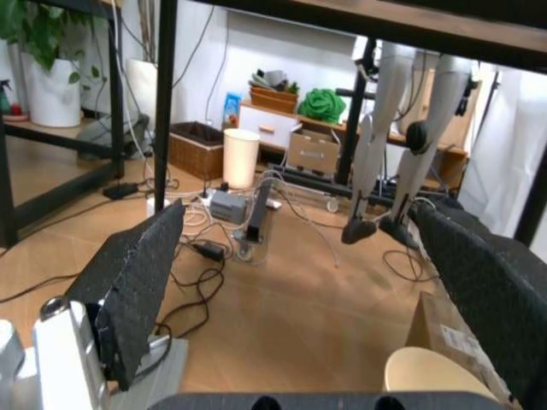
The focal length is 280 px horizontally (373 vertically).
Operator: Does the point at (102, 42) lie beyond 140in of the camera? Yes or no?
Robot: no
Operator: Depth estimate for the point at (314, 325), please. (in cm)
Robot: 98.0cm, roughly.
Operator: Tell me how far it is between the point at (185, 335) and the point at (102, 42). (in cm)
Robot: roughly 230.1cm
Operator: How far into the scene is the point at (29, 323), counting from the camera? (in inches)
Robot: It's about 30.4in away.
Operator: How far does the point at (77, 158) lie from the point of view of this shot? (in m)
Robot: Depth: 1.795m.
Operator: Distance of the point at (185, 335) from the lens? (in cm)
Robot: 84.0cm or so.
